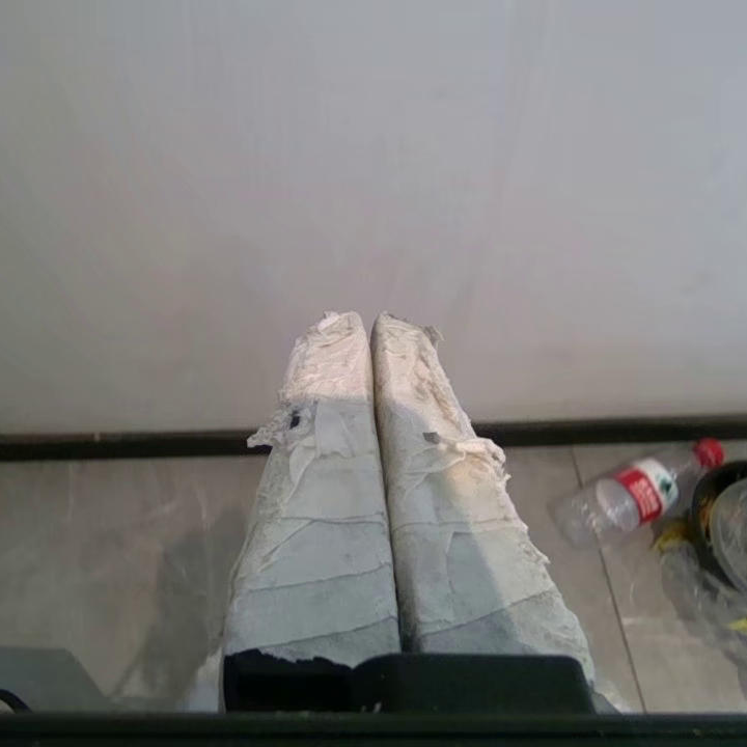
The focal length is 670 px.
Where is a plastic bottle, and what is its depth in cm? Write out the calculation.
Pixel: (635, 494)
Endpoints: (562, 531), (722, 451)
Apparent size = sqrt((722 - 562)^2 + (531 - 451)^2) = 179 px
True size: about 21.1 cm
Distance from the camera = focal length * true size / apparent size = 670 * 21.1 / 179 = 79.0 cm
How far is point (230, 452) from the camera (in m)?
0.837
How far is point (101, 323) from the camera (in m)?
0.661
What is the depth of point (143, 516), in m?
0.792
